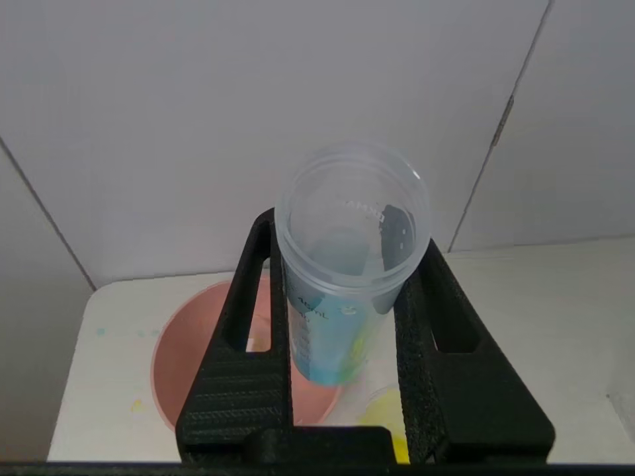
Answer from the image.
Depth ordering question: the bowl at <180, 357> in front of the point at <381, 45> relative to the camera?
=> no
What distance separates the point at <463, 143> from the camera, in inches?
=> I'd estimate 14.8in.
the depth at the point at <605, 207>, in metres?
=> I'd say 0.474m.
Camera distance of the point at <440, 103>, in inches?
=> It's 13.4in away.
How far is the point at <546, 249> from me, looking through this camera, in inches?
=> Looks like 19.8in.
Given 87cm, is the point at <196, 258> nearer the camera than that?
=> yes
